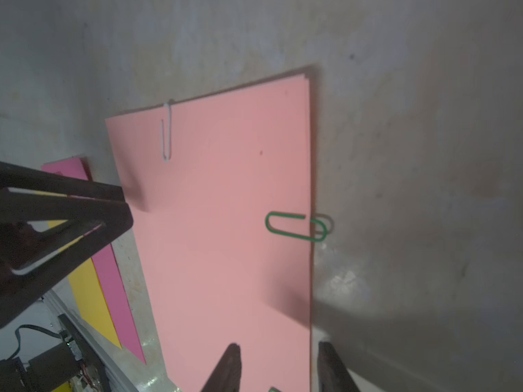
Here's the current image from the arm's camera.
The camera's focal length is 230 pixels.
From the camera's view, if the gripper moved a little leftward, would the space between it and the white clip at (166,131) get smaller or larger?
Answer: Smaller.
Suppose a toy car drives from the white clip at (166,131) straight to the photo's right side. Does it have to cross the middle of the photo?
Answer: Yes.
